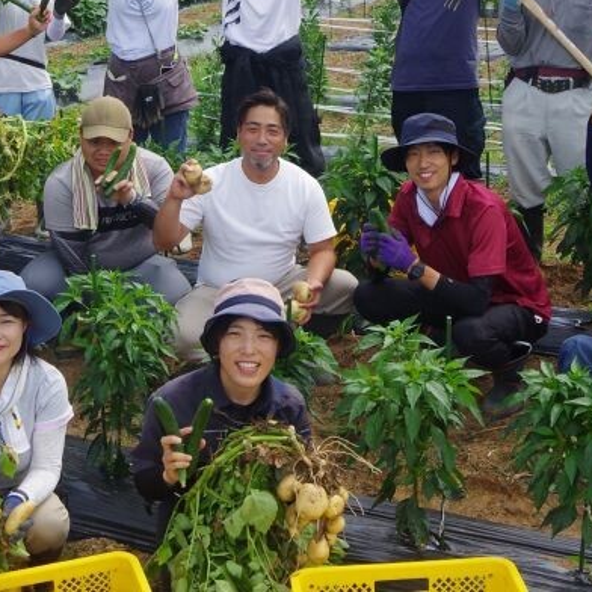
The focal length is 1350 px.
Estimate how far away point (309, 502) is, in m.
3.369
